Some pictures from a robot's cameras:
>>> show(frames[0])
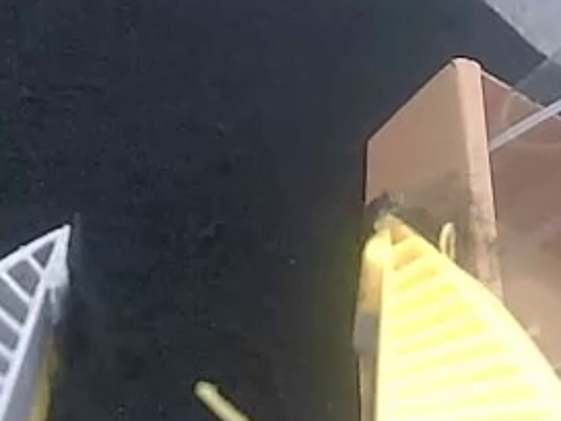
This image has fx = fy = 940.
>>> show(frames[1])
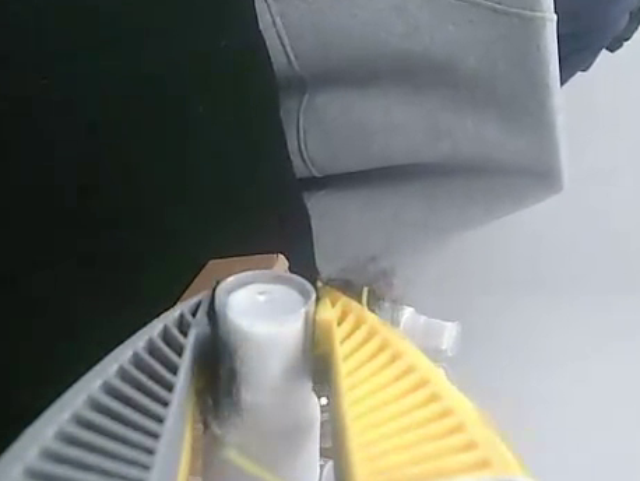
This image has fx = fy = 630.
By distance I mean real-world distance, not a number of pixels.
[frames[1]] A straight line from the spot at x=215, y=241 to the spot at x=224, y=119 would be 89mm long.
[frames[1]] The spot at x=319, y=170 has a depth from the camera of 738mm.
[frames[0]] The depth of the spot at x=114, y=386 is 231mm.
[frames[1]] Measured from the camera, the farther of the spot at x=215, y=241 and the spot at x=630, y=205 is the spot at x=630, y=205.
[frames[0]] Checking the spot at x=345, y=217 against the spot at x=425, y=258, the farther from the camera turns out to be the spot at x=345, y=217.
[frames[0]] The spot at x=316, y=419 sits 262mm from the camera.
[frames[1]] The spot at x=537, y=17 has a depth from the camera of 547mm.
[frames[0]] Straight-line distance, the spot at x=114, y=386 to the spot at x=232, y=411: 33mm.
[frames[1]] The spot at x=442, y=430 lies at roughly 92mm from the camera.
